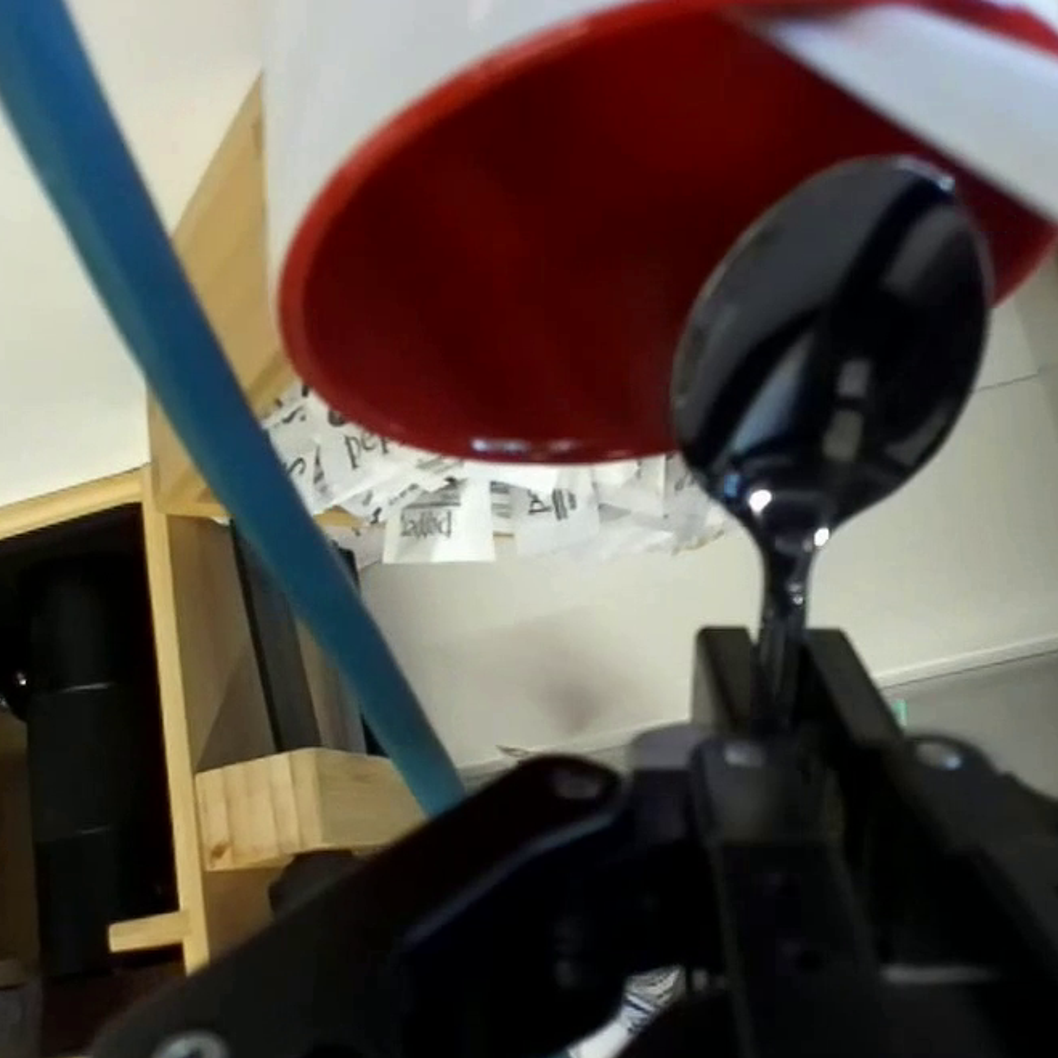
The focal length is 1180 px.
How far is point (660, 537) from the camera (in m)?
0.319
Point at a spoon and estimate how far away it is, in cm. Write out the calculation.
Location: (826, 363)
Edge pixels: (676, 355), (906, 481)
Size in the image = √((906 − 676)² + (481 − 355)²) = 262 px
Physical size ≈ 3.1 cm
Depth = focal length × physical size ÷ size in the image = 1180 × 3.1 ÷ 262 = 14.0 cm
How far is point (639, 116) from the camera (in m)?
0.158
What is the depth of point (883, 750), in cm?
13.1
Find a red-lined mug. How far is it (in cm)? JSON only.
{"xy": [533, 150], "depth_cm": 15.8}
